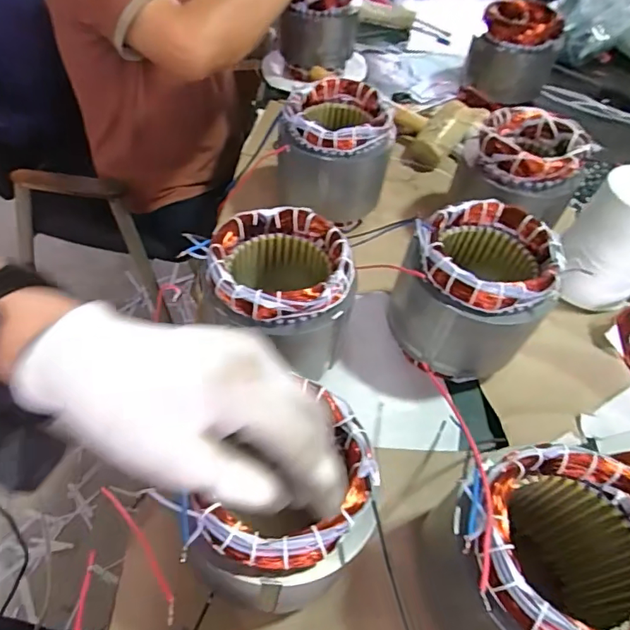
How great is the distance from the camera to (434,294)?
1.707 feet

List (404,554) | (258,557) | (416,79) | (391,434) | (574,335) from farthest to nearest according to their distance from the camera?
(416,79) → (574,335) → (391,434) → (404,554) → (258,557)

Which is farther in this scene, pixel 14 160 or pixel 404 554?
pixel 14 160

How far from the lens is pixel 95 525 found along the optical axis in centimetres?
116.9

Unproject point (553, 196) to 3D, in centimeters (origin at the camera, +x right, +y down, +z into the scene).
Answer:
(30.0, -15.0, 66.5)

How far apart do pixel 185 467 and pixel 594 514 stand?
0.354 metres

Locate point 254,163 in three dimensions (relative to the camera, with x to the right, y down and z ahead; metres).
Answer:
(-0.102, -0.248, 0.817)

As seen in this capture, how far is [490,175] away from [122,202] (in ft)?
2.497

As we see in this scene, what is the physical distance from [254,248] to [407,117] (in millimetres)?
490

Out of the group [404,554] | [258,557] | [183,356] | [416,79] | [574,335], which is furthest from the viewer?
[416,79]

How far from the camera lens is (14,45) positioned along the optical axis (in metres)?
1.147

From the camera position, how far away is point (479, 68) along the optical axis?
1.062 metres

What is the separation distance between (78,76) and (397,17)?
2.651 feet

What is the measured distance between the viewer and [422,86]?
1.125 meters

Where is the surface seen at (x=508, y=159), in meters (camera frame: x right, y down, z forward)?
(0.240, -0.193, 0.652)

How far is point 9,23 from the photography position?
1.130m

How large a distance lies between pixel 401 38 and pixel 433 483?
3.726 ft

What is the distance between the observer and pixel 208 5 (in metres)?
0.744

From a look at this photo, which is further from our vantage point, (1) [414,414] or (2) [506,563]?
(1) [414,414]

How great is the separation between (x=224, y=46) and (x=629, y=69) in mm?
1022

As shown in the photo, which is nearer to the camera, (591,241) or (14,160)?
(591,241)

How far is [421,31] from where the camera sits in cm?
127.9

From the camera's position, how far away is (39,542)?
3.727ft
